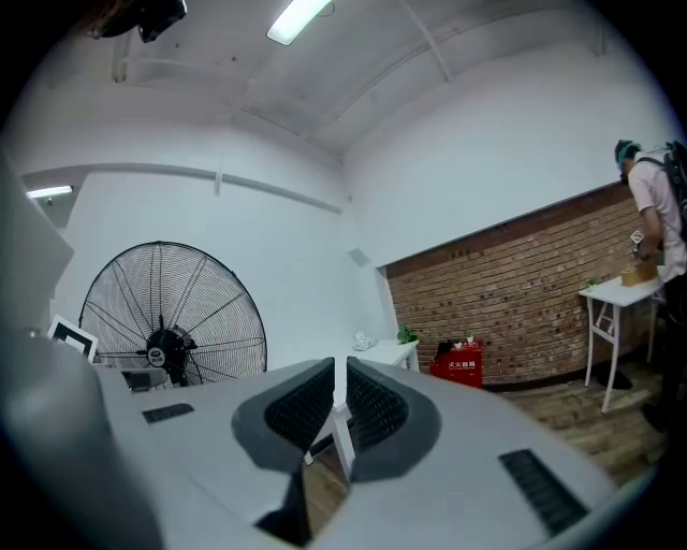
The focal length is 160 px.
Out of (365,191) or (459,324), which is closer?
(459,324)

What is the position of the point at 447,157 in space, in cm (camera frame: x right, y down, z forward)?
(90.8, -105.6, 108.7)

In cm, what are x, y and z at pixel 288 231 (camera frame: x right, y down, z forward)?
(-43.2, -36.1, 120.4)

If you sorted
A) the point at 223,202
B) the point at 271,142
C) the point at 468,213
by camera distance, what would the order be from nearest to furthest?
the point at 223,202
the point at 468,213
the point at 271,142

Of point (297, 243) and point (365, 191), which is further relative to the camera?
point (365, 191)

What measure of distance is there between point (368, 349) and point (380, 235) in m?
1.07

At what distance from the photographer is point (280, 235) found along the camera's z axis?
1.15 meters

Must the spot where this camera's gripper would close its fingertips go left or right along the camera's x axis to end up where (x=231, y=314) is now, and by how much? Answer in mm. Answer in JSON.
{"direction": "left", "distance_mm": 433}

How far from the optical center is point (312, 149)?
1.57 m

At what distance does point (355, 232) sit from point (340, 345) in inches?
45.20

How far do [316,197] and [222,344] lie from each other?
4.510ft

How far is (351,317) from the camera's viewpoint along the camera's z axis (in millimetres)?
1443

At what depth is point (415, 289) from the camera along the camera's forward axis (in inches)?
59.20

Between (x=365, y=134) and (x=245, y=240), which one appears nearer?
(x=245, y=240)

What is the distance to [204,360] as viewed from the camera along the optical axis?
47.5cm

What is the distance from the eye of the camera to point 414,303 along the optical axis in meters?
1.51

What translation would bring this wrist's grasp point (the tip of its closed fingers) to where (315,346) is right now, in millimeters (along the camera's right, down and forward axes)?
(-199, 444, 1006)

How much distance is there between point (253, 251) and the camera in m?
0.98

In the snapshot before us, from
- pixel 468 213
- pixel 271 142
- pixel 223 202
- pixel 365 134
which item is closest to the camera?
pixel 223 202

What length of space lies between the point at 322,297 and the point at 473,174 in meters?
1.60

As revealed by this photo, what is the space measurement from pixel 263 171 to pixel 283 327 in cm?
119.5

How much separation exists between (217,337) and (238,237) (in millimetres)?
660

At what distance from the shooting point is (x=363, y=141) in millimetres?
1677

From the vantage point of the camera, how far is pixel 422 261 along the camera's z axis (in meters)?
1.45

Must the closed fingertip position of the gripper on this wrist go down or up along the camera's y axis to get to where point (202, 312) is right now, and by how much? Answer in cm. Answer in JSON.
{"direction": "down", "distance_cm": 7.8}

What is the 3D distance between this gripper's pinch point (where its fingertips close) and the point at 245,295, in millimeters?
616

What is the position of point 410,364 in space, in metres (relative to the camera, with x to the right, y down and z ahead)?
(0.451, 0.586, 0.972)
